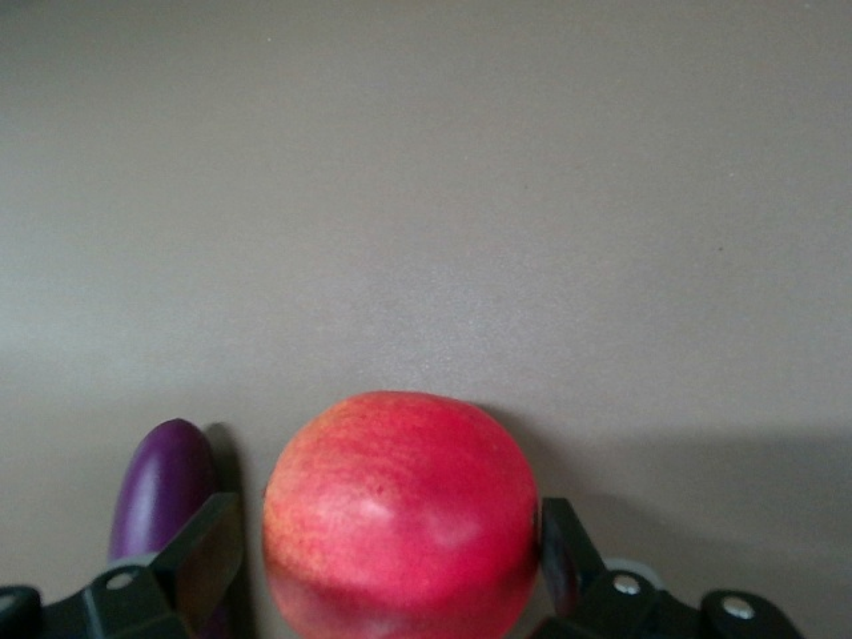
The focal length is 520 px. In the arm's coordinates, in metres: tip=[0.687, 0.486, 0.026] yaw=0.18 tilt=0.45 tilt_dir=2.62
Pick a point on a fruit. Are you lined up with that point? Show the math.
Fruit: at (401, 513)
Going straight down, the gripper lands at: (395, 509)
Error right in the image ≈ 0.019 m
Error up in the image ≈ 0.007 m
Image right, in the arm's axes = (cos(yaw), sin(yaw)) = (cos(0.18), sin(0.18)) = (0.984, 0.179)
Image up, in the arm's axes = (-sin(yaw), cos(yaw)) = (-0.179, 0.984)
Move = error right × image right + error up × image up = 0.019 × (0.984, 0.179) + 0.007 × (-0.179, 0.984) = (0.017, 0.010) m
Goal = tip + move = (0.687, 0.486) + (0.017, 0.010) = (0.704, 0.496) m
Distance to move = √(0.017² + 0.010²) = 0.01972 m
Lined up (within 0.02 m)? 0.01972 < 0.02, so yes
